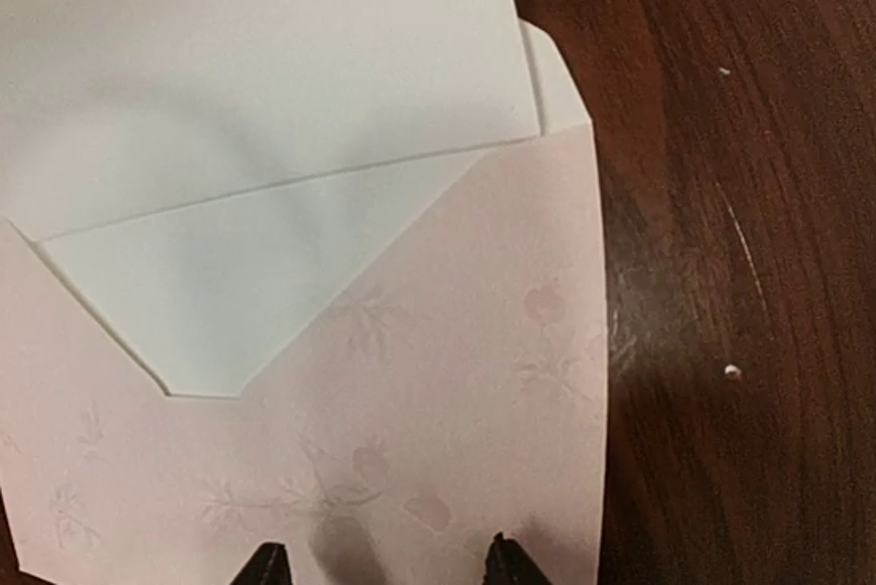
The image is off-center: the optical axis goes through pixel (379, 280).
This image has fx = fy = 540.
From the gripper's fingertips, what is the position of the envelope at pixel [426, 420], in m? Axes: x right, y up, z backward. (0.007, 0.029, -0.005)
